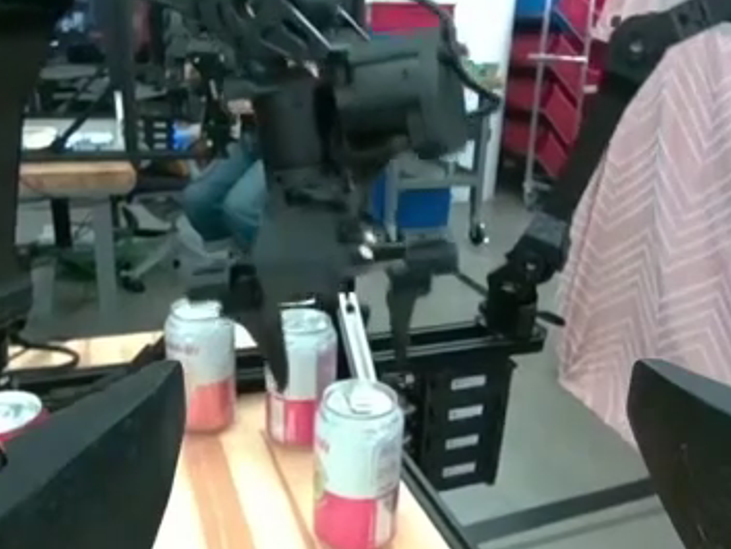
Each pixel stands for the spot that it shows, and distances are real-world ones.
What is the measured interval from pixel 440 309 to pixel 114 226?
1.45 meters

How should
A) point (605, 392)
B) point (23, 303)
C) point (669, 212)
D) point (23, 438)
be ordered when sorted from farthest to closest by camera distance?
point (605, 392) > point (669, 212) > point (23, 303) > point (23, 438)

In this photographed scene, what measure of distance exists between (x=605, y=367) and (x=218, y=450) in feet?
6.74

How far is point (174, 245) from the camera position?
2952mm

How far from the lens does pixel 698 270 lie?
2.05m

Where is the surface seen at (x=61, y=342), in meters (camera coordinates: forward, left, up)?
(0.781, 0.361, -0.081)

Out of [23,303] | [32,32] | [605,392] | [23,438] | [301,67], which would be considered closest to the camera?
[23,438]

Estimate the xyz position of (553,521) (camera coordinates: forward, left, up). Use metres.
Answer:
(1.869, -0.521, -0.684)

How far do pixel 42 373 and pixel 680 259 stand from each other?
1.91m

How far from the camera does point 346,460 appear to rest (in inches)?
19.23

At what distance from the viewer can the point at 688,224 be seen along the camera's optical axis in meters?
2.04

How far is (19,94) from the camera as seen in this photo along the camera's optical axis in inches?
21.26

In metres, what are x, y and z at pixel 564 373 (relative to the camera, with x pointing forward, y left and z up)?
(2.639, -0.774, -0.388)

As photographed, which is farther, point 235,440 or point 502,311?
point 502,311

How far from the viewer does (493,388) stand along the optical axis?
0.88 m

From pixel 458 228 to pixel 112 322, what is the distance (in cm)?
209.3

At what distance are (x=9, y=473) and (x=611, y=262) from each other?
2432 mm

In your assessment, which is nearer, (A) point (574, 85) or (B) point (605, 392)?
(B) point (605, 392)

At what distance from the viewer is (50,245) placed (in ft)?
8.42

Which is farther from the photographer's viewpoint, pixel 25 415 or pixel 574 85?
pixel 574 85

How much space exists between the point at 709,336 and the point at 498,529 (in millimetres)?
882

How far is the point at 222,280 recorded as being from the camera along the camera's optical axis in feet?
1.46

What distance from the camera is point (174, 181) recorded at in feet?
8.56
